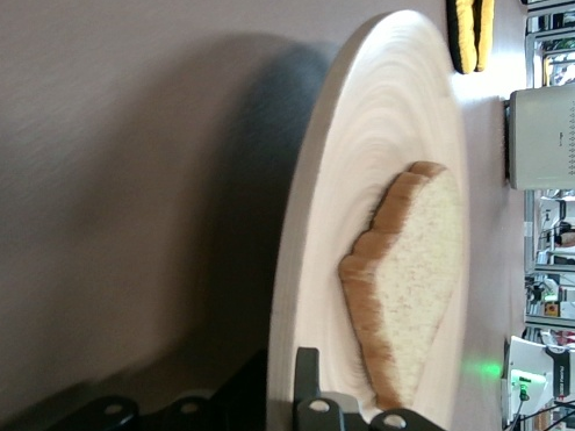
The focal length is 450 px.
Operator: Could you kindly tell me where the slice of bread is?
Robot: The slice of bread is on the round plate.
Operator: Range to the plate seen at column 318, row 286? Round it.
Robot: 8 inches
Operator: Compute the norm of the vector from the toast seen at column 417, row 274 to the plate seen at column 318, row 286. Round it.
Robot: 3 inches
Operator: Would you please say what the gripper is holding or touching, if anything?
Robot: It seems to be gripping the plate's edge
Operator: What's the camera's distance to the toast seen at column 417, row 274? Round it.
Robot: 10 inches
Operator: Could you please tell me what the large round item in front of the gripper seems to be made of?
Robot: Light-coloured wood, it seems
